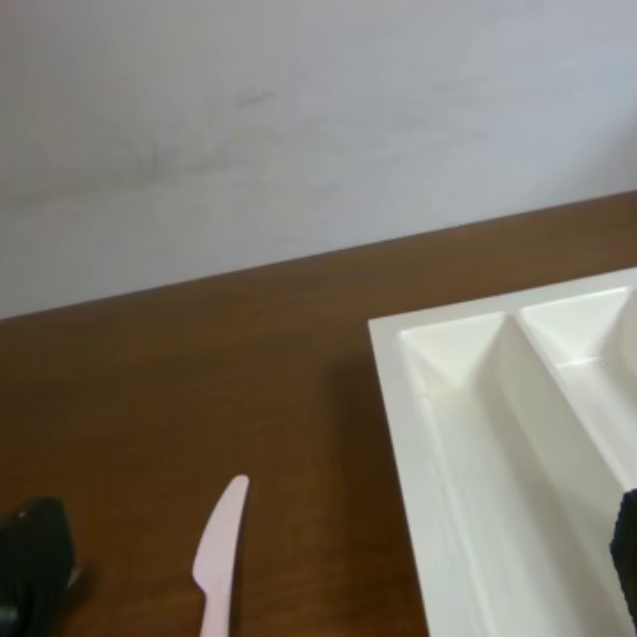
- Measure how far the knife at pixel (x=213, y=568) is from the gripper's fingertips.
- 235 millimetres
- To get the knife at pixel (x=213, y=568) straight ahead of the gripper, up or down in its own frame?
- down
